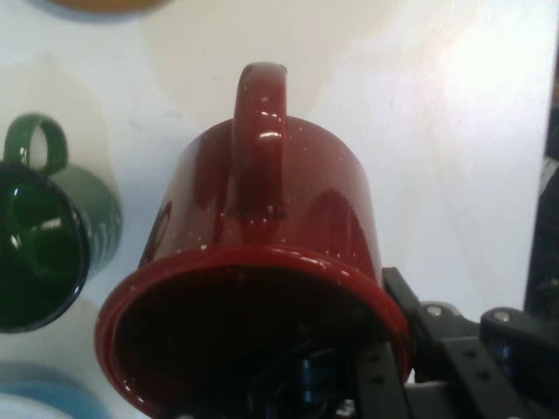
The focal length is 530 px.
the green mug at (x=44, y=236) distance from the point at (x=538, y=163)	31.4 centimetres
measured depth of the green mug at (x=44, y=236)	33.8 centimetres
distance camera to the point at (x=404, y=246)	34.2 centimetres
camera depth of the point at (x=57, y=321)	35.5 centimetres
